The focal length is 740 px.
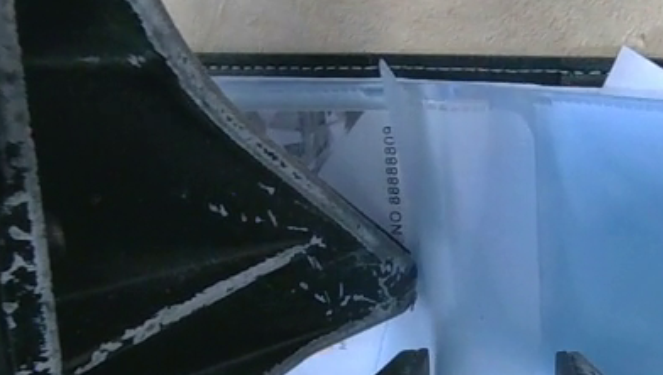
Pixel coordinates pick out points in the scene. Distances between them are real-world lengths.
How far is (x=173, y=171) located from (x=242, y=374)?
0.039 metres

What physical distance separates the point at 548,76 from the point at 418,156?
0.032 meters

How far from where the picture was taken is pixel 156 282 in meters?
0.118

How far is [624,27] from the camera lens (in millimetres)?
137

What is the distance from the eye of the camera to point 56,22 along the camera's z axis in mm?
93

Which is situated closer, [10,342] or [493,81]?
[10,342]

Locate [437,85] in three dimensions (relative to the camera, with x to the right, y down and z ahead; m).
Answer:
(0.023, -0.022, 0.156)

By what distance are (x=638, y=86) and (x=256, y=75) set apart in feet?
0.282

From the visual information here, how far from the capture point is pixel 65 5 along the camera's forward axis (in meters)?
0.093

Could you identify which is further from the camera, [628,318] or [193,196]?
[628,318]

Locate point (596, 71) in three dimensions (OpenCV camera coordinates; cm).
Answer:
(5.2, -2.3, 14.1)

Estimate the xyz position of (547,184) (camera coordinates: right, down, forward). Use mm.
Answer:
(44, -1, 148)

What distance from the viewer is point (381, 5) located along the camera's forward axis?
0.162 m

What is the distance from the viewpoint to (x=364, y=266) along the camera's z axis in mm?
146

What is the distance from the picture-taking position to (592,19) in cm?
13.9

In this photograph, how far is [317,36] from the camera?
17.2 cm

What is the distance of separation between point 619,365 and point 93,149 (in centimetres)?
10.9

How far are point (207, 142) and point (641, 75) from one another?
0.263 ft

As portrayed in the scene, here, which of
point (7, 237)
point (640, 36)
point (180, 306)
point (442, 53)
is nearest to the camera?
point (7, 237)

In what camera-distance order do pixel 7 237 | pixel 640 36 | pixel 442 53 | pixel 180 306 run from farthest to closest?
pixel 442 53 > pixel 640 36 > pixel 180 306 > pixel 7 237

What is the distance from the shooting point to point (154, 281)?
0.118m

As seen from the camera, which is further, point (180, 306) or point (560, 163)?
point (560, 163)
